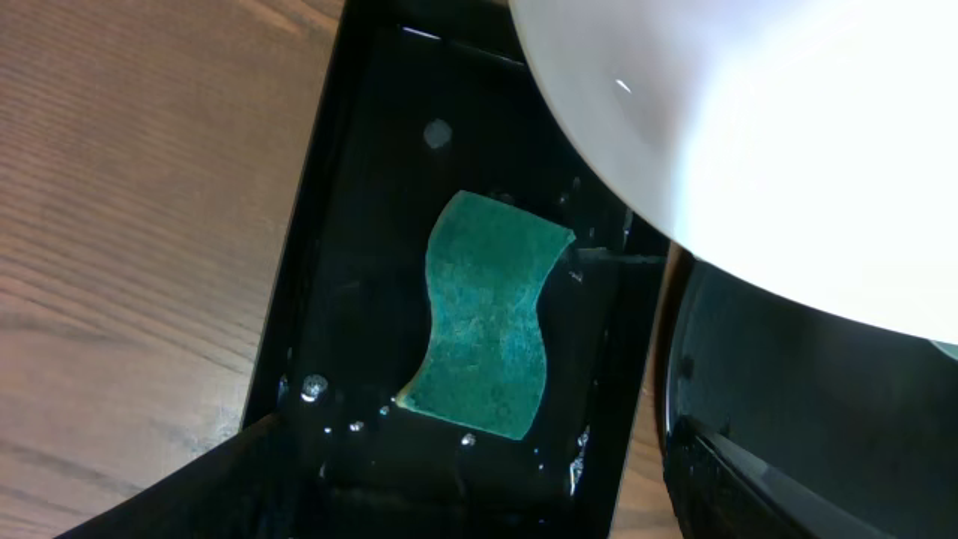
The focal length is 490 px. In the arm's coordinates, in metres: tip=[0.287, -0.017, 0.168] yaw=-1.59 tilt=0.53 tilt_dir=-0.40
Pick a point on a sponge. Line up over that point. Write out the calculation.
Sponge: pixel (487, 315)
Spot straight below the gripper: (411, 344)
Gap right in the image ≈ 0.037 m
Gap up in the image ≈ 0.018 m
Image right, in the arm's axes = (cos(yaw), sin(yaw)) = (cos(-1.59), sin(-1.59)) = (-0.019, -1.000)
Image up, in the arm's axes = (-sin(yaw), cos(yaw)) = (1.000, -0.019)
Move = gap right · image right + gap up · image up = 0.037 · (-0.019, -1.000) + 0.018 · (1.000, -0.019) = (0.017, -0.037) m
Goal = tip + move = (0.287, -0.017) + (0.017, -0.037) = (0.304, -0.054) m
Distance to move = √(0.017² + (-0.037)²) = 0.041 m
Lined up already (within 0.02 m)? 0.041 ≥ 0.02, so no
